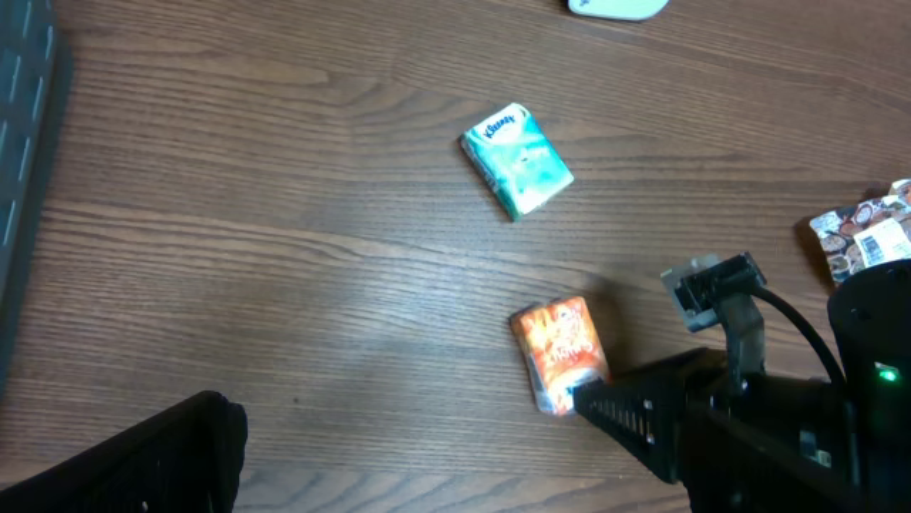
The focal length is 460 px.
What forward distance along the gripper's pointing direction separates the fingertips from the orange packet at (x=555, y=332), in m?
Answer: 0.200
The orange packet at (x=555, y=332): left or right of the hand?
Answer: right
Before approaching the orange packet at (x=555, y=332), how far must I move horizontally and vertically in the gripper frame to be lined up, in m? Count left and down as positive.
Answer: [-0.070, 0.119]
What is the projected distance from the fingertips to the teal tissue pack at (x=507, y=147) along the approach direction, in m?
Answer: 0.268
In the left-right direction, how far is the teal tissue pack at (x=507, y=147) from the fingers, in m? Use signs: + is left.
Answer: -0.036
